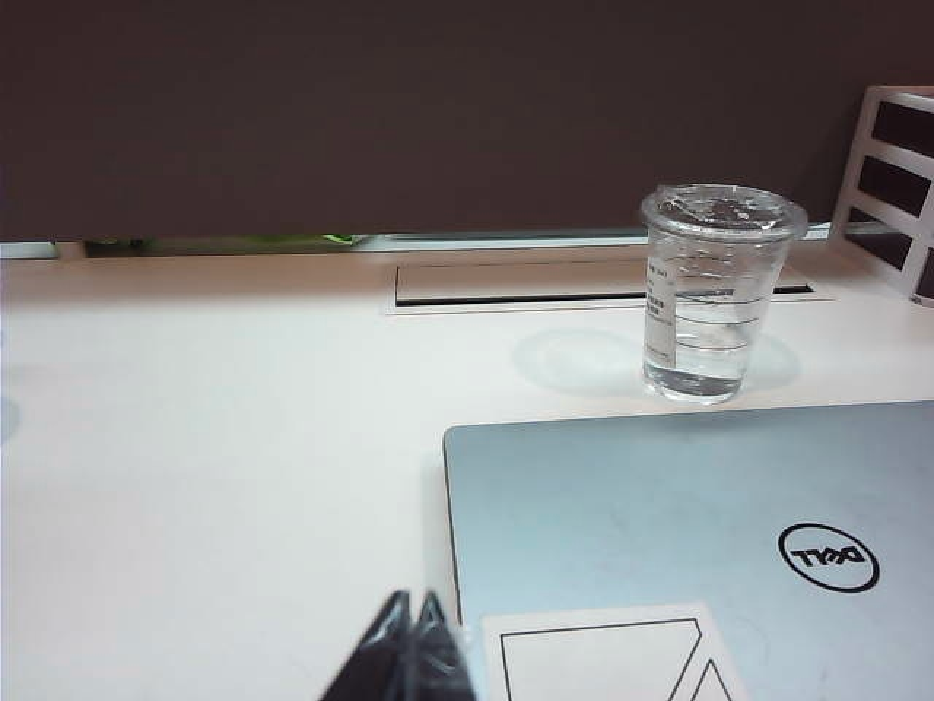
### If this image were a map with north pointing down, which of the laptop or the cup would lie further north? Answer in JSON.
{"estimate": "the laptop"}

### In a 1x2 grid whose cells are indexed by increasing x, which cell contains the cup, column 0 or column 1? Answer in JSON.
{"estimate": "column 1"}

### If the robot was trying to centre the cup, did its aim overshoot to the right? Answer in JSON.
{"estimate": "no"}

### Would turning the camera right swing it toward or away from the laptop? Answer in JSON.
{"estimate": "toward"}

